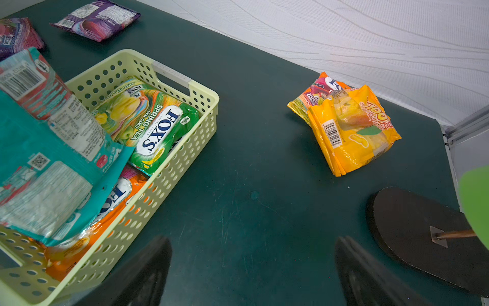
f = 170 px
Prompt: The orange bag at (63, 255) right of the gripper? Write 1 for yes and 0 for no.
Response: 0

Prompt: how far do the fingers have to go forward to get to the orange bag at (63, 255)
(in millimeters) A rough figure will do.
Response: 64

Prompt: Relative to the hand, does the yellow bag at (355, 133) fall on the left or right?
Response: right

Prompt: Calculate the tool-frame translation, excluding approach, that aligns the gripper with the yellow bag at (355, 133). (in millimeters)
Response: 197 right, 31 down

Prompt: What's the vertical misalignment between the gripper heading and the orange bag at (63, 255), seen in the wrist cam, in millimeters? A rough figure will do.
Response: 106 down

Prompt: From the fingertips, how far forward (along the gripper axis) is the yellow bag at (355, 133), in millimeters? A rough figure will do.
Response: 241

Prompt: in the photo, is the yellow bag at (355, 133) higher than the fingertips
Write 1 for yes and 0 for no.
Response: 1

